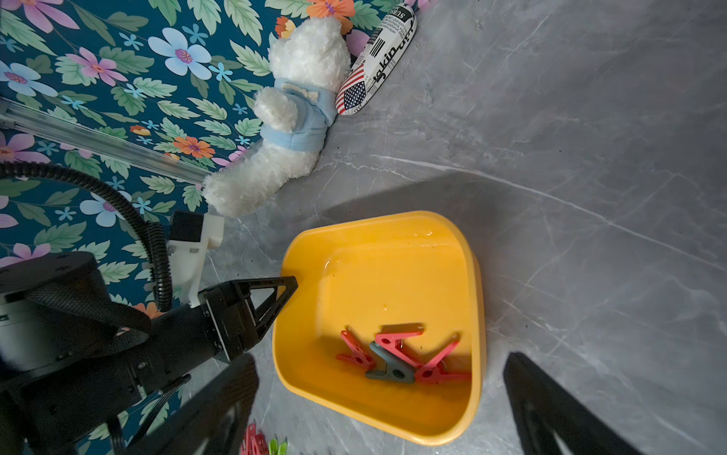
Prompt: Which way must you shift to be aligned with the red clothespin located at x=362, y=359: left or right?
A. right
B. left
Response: B.

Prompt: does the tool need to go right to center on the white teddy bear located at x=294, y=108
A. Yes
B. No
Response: B.

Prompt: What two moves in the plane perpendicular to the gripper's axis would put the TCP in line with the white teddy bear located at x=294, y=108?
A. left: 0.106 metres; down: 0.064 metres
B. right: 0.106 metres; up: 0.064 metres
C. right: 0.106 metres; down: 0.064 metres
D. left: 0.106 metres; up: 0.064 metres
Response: D.

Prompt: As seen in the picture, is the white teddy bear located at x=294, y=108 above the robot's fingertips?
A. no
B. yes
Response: B.

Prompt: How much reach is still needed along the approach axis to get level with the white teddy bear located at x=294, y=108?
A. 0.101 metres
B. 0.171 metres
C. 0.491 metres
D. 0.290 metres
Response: D.

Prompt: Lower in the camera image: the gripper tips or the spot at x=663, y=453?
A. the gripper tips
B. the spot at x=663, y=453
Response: B.

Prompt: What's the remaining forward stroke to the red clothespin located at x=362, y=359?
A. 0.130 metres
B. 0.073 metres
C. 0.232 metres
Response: A.

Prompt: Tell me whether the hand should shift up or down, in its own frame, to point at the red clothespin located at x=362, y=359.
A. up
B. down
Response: B.

